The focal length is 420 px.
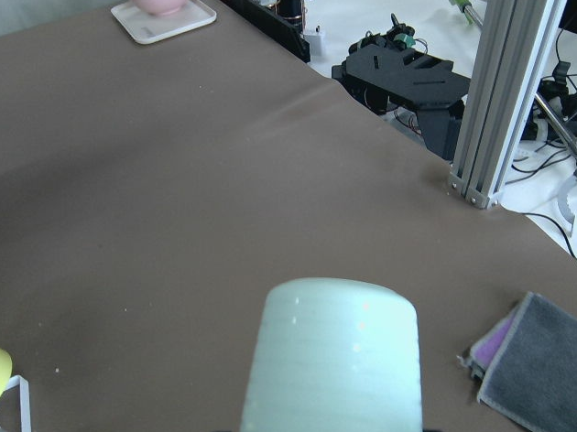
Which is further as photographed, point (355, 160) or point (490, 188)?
point (355, 160)

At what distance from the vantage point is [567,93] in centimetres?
77.8

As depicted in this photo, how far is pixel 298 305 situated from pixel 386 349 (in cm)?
3.0

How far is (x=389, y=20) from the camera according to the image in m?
1.201

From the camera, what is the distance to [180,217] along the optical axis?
23.84 inches

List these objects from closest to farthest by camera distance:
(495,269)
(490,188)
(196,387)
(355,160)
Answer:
(196,387), (495,269), (490,188), (355,160)

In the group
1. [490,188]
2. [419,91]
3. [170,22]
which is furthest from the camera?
[170,22]

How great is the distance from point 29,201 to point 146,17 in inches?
27.61

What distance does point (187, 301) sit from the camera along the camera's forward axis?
50.5 centimetres

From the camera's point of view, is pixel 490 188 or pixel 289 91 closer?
pixel 490 188

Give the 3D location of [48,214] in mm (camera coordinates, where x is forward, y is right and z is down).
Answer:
(640, -364, -2)

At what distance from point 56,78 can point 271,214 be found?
70.3 cm

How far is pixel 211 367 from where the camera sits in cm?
44.3

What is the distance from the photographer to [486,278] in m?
0.479

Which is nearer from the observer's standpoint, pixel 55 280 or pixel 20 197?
pixel 55 280

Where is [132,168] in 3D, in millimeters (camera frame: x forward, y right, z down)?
(698, -257, -78)

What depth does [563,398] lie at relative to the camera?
1.232 feet

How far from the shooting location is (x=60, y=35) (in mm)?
1148

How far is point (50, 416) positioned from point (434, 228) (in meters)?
0.478

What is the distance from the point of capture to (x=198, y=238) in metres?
0.573

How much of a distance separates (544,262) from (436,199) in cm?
14.9

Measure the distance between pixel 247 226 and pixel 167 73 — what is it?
0.513 meters

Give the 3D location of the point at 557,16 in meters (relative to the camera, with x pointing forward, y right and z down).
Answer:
(0.391, 0.250, -0.185)
